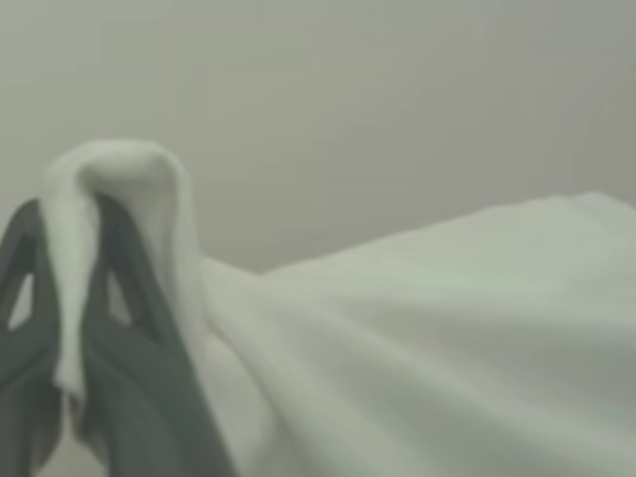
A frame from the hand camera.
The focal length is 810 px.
How far off is the spot at pixel (68, 15) from whoever took this picture? 35.7cm.
How far off is the spot at pixel (172, 13) from whoever took this picture? 38.2cm.
How far off is the spot at pixel (168, 68) from whoever took this picture? 38.7cm.
How far off is the spot at pixel (277, 177) from whoever took this picture? 43.2cm.
